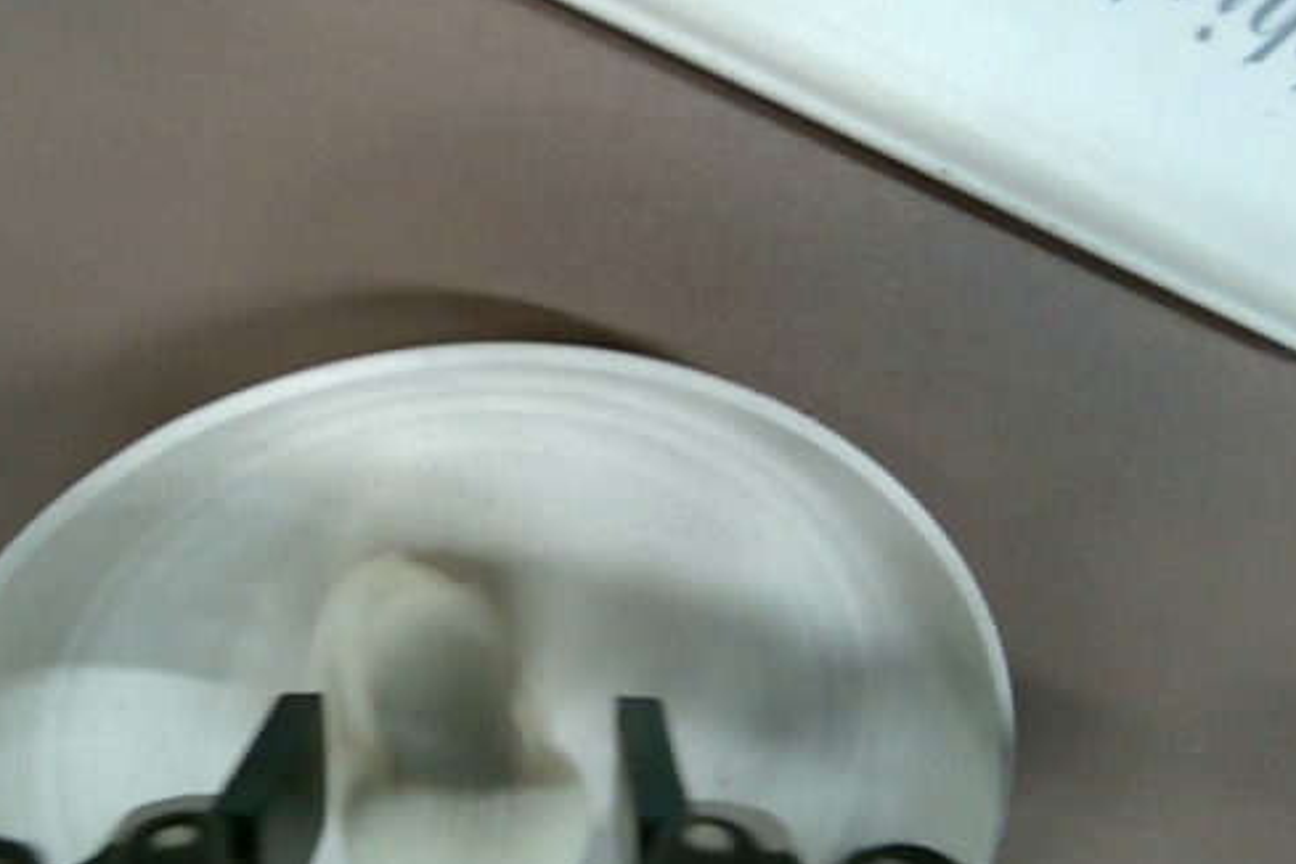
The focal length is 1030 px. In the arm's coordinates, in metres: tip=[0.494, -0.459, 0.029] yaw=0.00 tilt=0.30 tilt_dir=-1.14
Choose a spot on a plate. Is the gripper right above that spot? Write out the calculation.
Plate: at (690, 549)
Going straight down, the gripper lands at: (465, 792)
Gap right in the image ≈ 0.043 m
Gap up in the image ≈ 0.026 m
Image right, in the arm's axes = (cos(yaw), sin(yaw)) = (cos(0.00), sin(0.00)) = (1.000, 0.000)
Image up, in the arm's axes = (-sin(yaw), cos(yaw)) = (0.000, 1.000)
Move = gap right * image right + gap up * image up = 0.043 * (1.000, 0.000) + 0.026 * (0.000, 1.000) = (0.043, 0.026) m
Goal = tip + move = (0.494, -0.459) + (0.043, 0.026) = (0.537, -0.433) m
Length of the move = sqrt(0.043^2 + 0.026^2) = 0.050 m
Lined up (within 0.02 m)? 0.050 >= 0.02, so no
